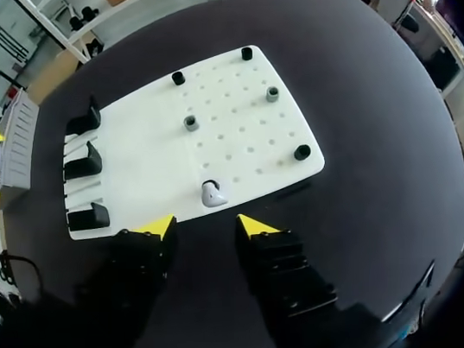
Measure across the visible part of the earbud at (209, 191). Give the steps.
Real size: about 1.9 cm
Endpoints: (204, 181), (217, 206)
Size in pixels = sqrt((217 - 204)^2 + (206 - 181)^2) = 28 px
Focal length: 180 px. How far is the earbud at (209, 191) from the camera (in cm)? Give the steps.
Depth = focal length * real size / size in pixels = 180 * 1.9 / 28 = 12.2 cm
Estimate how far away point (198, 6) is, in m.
0.255
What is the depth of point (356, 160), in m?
0.134
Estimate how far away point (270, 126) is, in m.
0.157
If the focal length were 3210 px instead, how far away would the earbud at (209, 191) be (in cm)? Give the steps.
Depth = focal length * real size / size in pixels = 3210 * 1.9 / 28 = 217.8 cm
